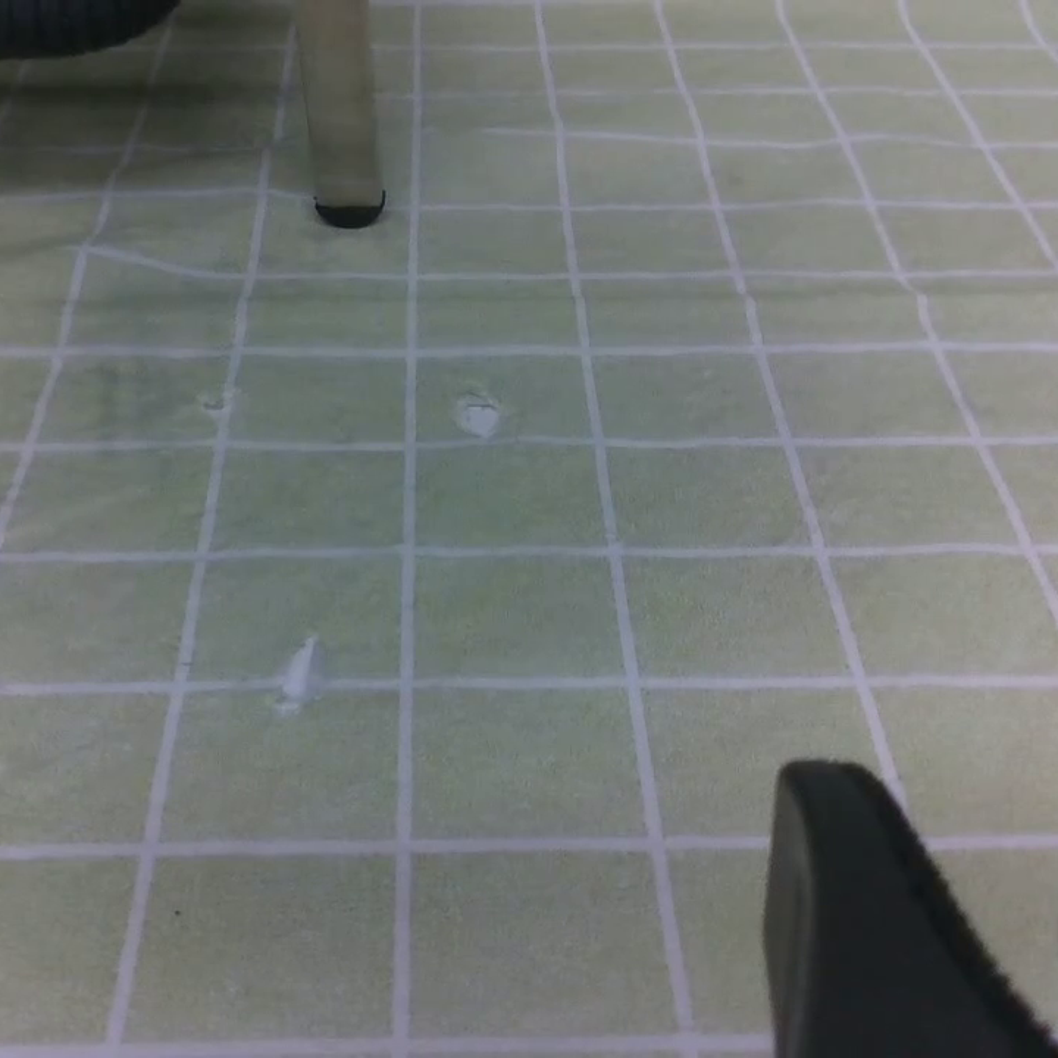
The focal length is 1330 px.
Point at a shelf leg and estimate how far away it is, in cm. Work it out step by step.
Pixel: (343, 134)
Edge pixels: (304, 109), (376, 103)
Span in pixels = √((376 − 304)² + (109 − 103)²) = 72 px
Actual span ≈ 1.9 cm
Depth = focal length × actual span / span in pixels = 1330 × 1.9 / 72 = 35.1 cm
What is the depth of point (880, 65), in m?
0.435
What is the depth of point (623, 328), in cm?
33.5
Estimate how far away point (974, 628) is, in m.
0.263
